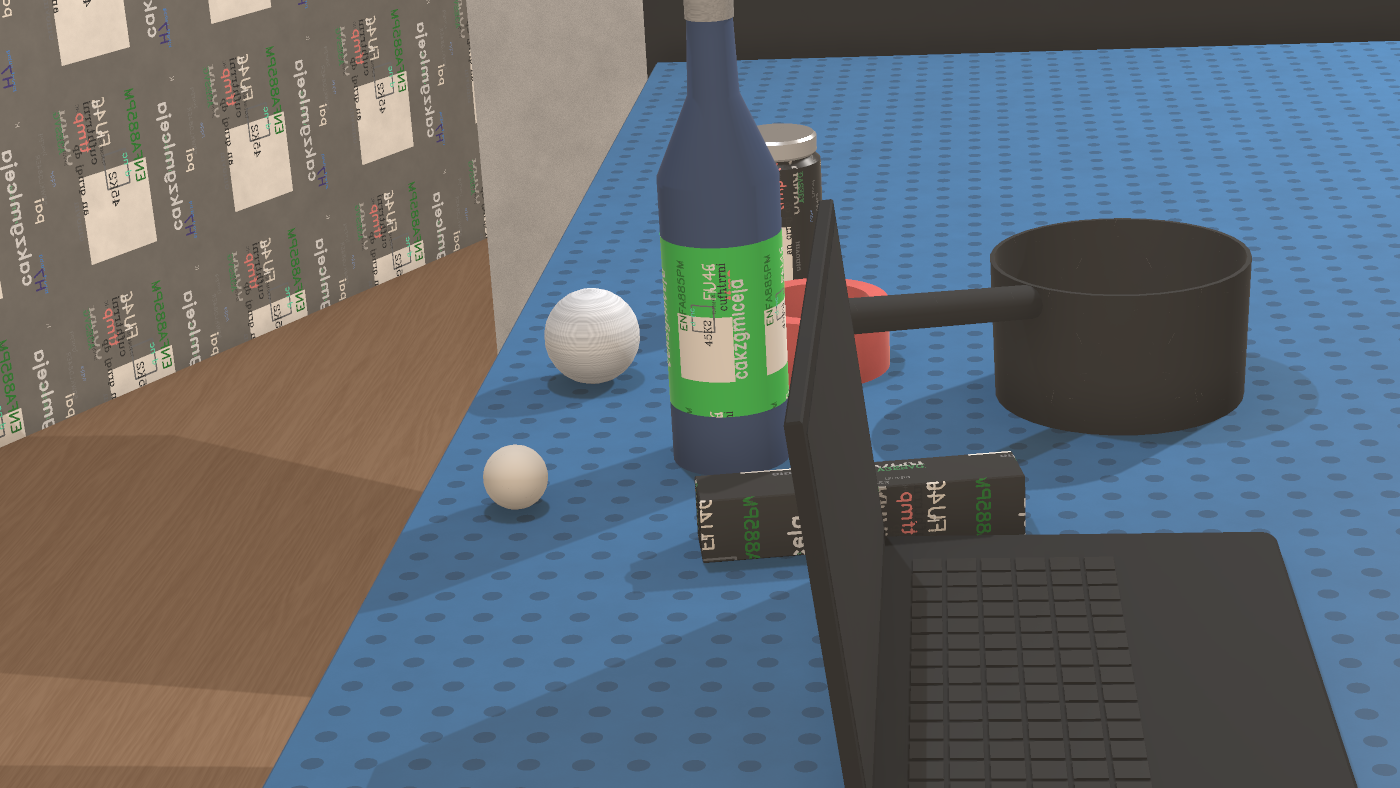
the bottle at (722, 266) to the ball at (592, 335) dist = 20 cm.
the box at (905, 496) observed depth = 137 cm.
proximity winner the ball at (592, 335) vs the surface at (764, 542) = The surface at (764, 542).
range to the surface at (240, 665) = 335 cm.
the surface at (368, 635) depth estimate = 131 cm.
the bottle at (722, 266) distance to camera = 145 cm.
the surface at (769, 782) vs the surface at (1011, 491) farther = The surface at (1011, 491).
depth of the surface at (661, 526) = 143 cm.
